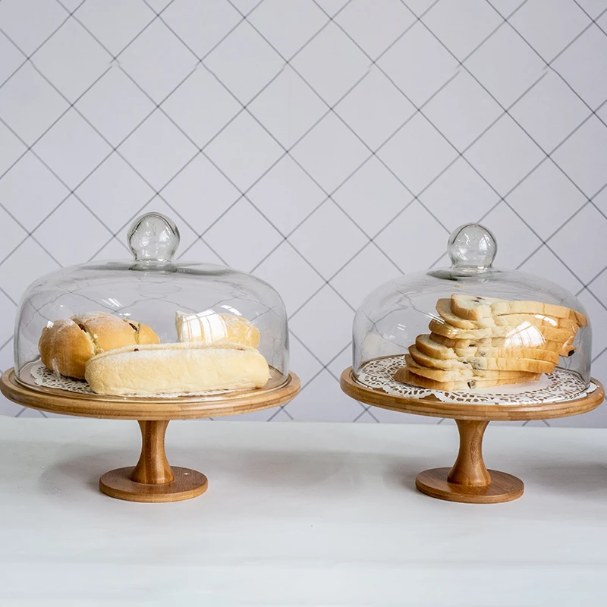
<question>Which is bigger in real life, the white lace doily at <482, 396> or the glass dome at <146, 308>?</question>
<answer>the glass dome</answer>
<question>Which is bigger in real life, the bread at <176, 369> or the wooden cake stand at <470, 438>?</question>
<answer>the wooden cake stand</answer>
<question>Next: overall length of the loaf of bread at <490, 342>.</question>
<answer>0.7 feet</answer>
